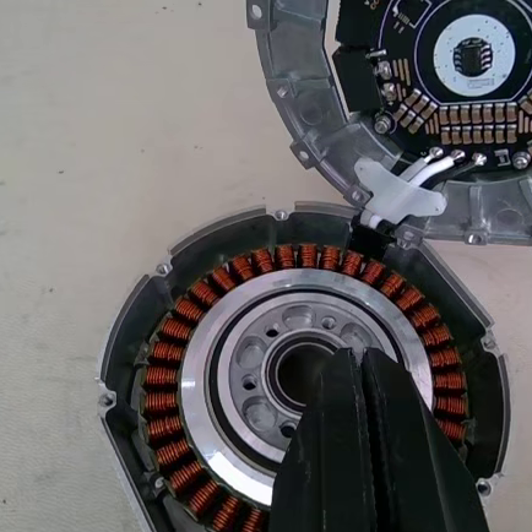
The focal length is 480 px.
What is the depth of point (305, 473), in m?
0.07
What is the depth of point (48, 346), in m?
0.13
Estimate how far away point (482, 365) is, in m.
0.11
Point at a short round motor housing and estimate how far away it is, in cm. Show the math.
Pixel: (222, 336)
Edges: (114, 452), (480, 307)
Size in pixels = √((480 − 114)² + (452 − 307)²) = 394 px
Actual size ≈ 8.3 cm
Depth = focal length × actual size / size in pixels = 480 × 8.3 / 394 = 10.1 cm
